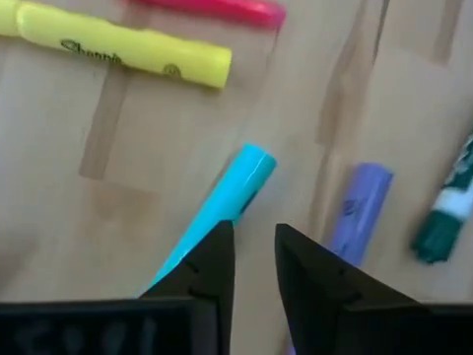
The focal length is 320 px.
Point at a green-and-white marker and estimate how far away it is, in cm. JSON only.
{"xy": [468, 162], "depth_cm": 16.5}
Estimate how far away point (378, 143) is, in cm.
17.0
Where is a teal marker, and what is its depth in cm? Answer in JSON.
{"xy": [219, 205], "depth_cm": 14.1}
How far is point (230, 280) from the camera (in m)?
0.080
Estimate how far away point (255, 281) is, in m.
0.160
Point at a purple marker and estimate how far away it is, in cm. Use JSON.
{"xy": [360, 209], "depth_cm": 15.2}
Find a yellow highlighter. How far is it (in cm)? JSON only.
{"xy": [108, 44], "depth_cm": 13.6}
